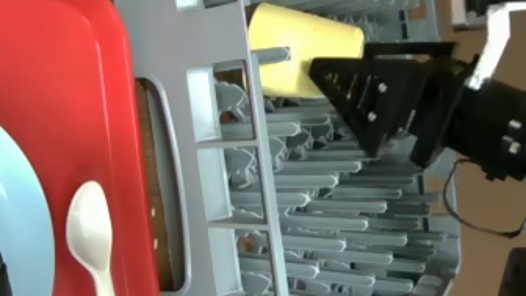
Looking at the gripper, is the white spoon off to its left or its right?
Left.
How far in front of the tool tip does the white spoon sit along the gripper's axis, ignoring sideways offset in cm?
About 16.6 cm.
